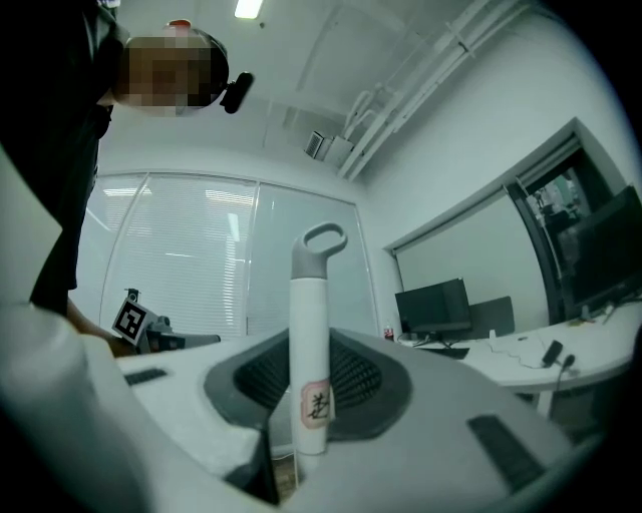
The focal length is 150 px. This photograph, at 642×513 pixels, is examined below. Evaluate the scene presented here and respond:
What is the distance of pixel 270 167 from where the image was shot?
1.493m

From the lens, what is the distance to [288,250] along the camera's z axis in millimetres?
1246

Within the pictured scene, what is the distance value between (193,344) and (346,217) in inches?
65.60

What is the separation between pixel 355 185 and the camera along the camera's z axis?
6.310ft

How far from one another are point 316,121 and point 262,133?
2.776 feet

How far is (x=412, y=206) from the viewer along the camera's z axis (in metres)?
1.314

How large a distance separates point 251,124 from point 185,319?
2501 mm

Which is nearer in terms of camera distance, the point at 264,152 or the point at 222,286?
the point at 222,286

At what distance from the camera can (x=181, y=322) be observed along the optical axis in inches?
30.38

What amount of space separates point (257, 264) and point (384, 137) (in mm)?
1811

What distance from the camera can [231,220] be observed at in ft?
3.739

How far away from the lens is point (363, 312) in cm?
132.0

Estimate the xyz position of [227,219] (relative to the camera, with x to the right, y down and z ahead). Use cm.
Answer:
(-73.3, -31.2, 112.9)

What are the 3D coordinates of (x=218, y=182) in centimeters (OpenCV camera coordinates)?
(-92.8, -71.1, 120.7)

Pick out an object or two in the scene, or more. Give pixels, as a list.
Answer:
- broom handle (309,331)

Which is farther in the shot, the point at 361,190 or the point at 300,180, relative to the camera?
the point at 361,190

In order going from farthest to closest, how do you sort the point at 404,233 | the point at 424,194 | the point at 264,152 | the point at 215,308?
the point at 264,152 > the point at 404,233 > the point at 424,194 > the point at 215,308

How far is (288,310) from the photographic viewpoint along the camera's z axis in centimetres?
107.8
